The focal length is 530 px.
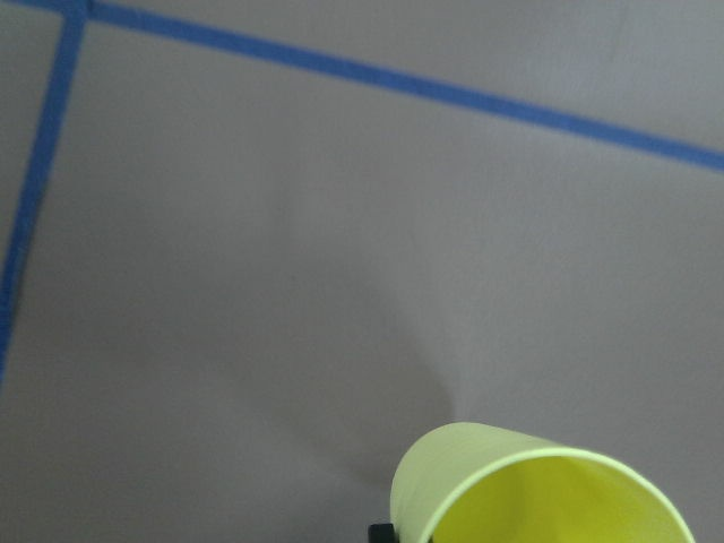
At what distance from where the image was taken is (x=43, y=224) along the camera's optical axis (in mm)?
239

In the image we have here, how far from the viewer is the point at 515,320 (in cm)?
26.5

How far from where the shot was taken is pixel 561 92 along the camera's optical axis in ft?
0.911

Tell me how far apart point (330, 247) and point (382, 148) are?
56mm

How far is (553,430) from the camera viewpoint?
26.3 centimetres

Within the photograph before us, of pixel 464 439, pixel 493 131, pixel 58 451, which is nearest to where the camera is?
pixel 464 439

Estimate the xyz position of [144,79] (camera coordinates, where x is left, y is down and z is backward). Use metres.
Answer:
(0.104, -0.093, -0.250)

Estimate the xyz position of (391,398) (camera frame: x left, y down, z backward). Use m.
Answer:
(-0.014, 0.060, -0.254)

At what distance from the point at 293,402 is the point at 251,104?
0.144 meters

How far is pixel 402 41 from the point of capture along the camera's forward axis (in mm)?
268

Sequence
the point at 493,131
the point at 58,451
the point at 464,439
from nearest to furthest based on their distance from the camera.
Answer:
1. the point at 464,439
2. the point at 58,451
3. the point at 493,131

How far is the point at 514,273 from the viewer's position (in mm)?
267

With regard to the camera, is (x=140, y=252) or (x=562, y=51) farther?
(x=562, y=51)

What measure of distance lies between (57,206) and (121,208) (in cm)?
2.8

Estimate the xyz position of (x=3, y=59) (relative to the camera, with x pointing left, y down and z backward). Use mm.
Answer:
(166, -100, -242)

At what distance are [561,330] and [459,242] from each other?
69mm

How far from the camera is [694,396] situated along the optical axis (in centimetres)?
27.5

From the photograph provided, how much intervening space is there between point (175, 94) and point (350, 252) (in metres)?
0.112

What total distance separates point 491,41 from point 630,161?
97 millimetres

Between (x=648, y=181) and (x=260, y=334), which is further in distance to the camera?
(x=648, y=181)

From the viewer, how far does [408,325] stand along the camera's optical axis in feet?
0.845

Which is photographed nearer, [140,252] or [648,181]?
[140,252]

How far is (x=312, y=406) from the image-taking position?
24.9 centimetres
